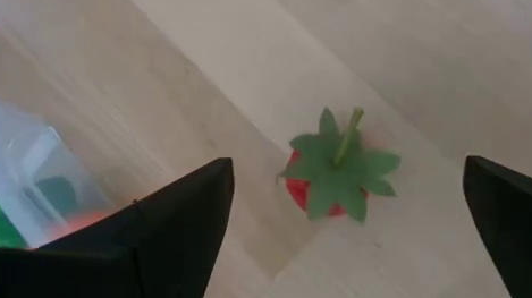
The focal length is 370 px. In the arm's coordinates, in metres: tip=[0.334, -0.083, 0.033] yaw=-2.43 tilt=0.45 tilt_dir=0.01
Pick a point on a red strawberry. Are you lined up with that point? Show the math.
Red strawberry: pixel (334, 181)
Where the gripper would land: (373, 148)
Offset right in the image: about -0.011 m
Offset up in the image: about -0.009 m
Image right, in the arm's axes = (cos(yaw), sin(yaw)) = (cos(-2.43), sin(-2.43)) = (-0.757, -0.653)
Image up, in the arm's axes = (-sin(yaw), cos(yaw)) = (0.653, -0.757)
Move = offset right * image right + offset up * image up = -0.011 * (-0.757, -0.653) + (-0.009) * (0.653, -0.757) = (0.002, 0.014) m
Target = tip + move = (0.334, -0.083) + (0.002, 0.014) = (0.336, -0.069) m
Length of the move = sqrt(0.002^2 + 0.014^2) = 0.014 m
Lined up (within 0.02 m)? 0.014 < 0.02, so yes
